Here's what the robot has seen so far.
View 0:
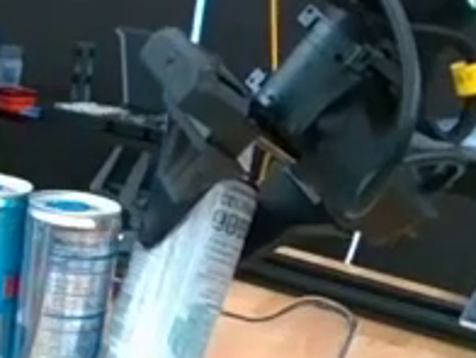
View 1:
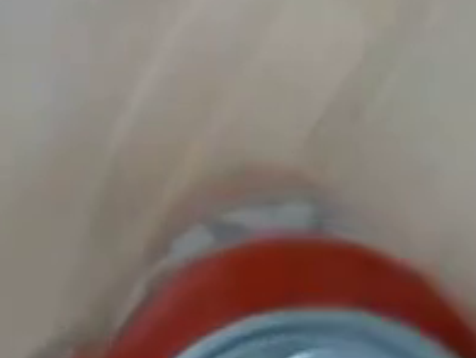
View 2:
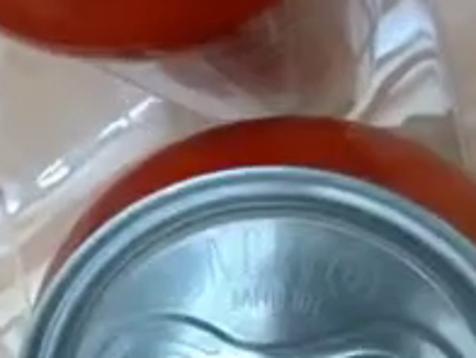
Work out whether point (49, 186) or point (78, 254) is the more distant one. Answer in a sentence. Between point (49, 186) and point (78, 254), the object deeper in the scene is point (49, 186).
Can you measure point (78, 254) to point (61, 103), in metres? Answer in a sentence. The direct distance between point (78, 254) and point (61, 103) works out to 0.14 metres.
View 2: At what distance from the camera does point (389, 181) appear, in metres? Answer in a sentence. Point (389, 181) lies at roughly 0.09 metres from the camera.
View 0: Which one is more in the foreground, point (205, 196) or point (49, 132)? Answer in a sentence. Comparing how far point (205, 196) and point (49, 132) are from the camera, the nearer is point (205, 196).
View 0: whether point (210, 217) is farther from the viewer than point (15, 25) nope
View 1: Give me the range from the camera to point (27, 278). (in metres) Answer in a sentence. Measured from the camera, point (27, 278) is 0.23 metres away.
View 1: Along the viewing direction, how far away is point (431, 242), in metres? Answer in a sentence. The estimated depth of point (431, 242) from the camera is 0.23 metres.
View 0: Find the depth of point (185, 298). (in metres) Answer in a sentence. Point (185, 298) has a depth from the camera of 0.35 metres.
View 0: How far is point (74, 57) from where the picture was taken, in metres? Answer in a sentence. Point (74, 57) appears at a camera distance of 2.86 metres.
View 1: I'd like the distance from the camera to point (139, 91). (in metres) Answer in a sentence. In camera coordinates, point (139, 91) has a depth of 0.22 metres.
